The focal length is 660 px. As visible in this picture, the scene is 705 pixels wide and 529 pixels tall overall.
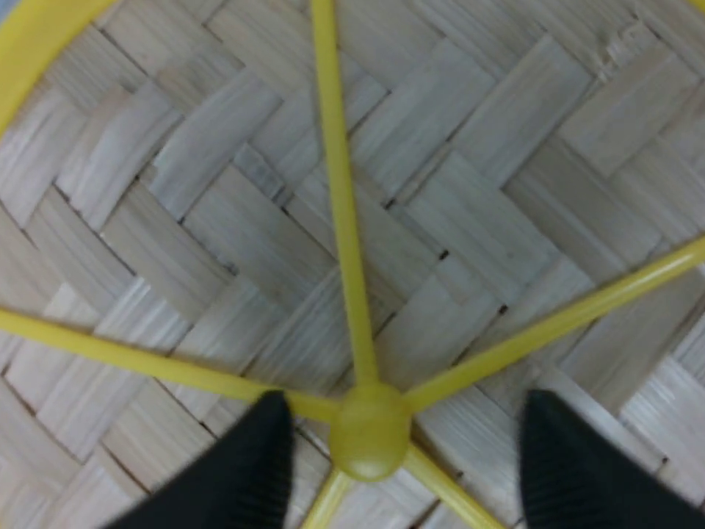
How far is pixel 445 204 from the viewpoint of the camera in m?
0.121

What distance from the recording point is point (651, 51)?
114 mm

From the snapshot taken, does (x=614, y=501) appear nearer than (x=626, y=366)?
Yes

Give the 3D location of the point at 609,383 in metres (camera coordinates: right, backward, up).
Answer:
(0.047, -0.119, -0.022)

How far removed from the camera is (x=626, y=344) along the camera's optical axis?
11.8 centimetres

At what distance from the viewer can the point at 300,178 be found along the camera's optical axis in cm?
12.3

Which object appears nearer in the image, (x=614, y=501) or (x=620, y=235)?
(x=614, y=501)

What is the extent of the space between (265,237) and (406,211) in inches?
1.05

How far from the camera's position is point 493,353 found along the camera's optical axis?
0.120 metres

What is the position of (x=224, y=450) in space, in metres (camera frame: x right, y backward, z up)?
(-0.018, -0.094, -0.026)

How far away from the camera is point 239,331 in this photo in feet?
0.413

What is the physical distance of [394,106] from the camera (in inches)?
4.79

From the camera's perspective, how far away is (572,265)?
0.389 feet

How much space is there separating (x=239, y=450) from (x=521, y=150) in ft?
0.232

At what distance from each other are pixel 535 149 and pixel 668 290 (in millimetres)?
35

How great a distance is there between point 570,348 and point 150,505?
0.249 feet

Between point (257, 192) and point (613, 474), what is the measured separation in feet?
0.253

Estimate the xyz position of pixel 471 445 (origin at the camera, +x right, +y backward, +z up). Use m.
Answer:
(0.022, -0.123, -0.034)

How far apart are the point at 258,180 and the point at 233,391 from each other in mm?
40

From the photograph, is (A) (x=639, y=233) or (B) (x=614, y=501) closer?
(B) (x=614, y=501)

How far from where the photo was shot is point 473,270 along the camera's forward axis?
0.396 ft
